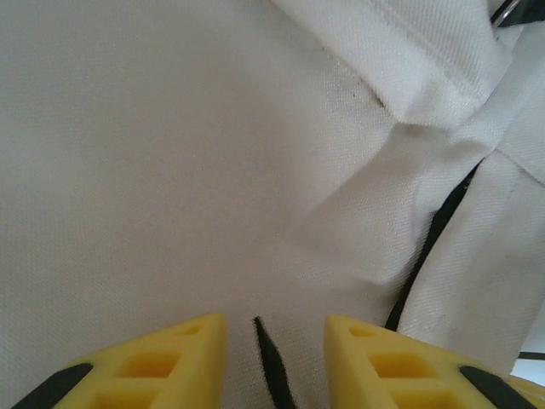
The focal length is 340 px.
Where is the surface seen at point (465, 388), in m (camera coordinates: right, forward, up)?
(0.033, 0.057, -0.031)

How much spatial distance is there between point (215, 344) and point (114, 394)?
1.01 inches

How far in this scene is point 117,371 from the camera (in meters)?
0.063

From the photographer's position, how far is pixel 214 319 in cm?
8.6

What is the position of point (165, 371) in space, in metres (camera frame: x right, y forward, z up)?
(-0.023, 0.073, -0.036)

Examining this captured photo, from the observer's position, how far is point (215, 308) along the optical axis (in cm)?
11.2

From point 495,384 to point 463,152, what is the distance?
92 millimetres

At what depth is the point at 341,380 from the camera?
71mm

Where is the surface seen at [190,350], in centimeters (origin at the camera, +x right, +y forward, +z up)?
(-1.7, 7.0, -3.0)

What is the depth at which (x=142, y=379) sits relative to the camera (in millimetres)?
60

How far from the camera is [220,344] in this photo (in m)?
0.084

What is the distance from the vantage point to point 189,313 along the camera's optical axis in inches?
4.34

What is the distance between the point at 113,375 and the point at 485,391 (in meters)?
0.066

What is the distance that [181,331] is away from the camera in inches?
3.12

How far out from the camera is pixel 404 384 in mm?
59
